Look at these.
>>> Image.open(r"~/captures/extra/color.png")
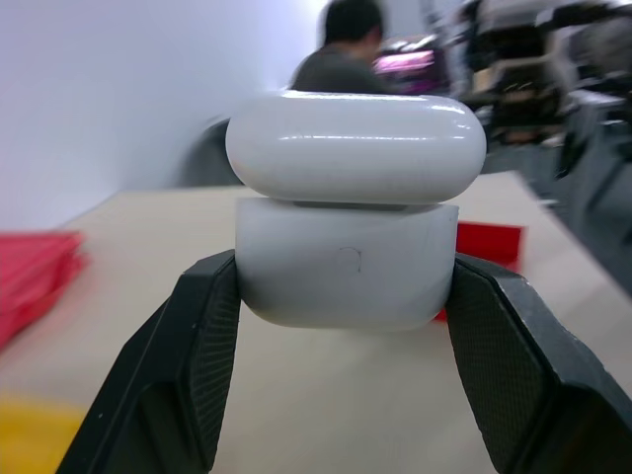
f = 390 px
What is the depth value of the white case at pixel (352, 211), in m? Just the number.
0.083
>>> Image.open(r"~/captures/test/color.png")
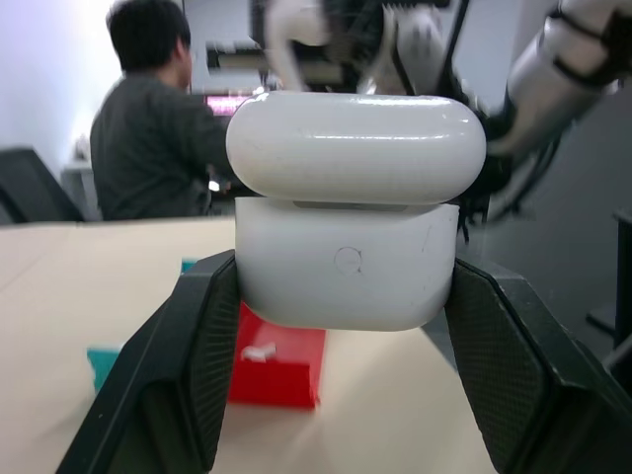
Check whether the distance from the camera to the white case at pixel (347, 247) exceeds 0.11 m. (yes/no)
no
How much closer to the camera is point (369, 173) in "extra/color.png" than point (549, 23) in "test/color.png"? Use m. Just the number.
0.209
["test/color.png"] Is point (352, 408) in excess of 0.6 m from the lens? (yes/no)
no
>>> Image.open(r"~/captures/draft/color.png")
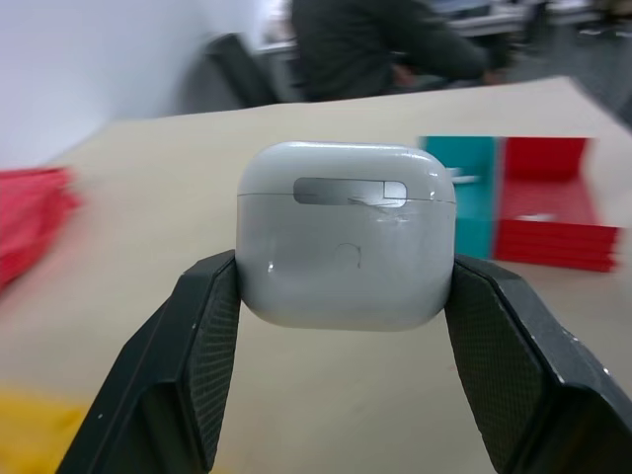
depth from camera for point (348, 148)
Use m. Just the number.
0.090
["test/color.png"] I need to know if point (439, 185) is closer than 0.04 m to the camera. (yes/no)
no
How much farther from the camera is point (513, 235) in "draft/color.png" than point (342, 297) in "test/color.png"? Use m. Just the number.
0.181
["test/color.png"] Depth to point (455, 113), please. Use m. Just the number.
0.079
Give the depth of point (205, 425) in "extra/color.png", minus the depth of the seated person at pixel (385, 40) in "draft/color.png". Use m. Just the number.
-0.851
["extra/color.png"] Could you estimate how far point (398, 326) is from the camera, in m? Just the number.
0.088
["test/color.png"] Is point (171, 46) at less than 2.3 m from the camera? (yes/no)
yes
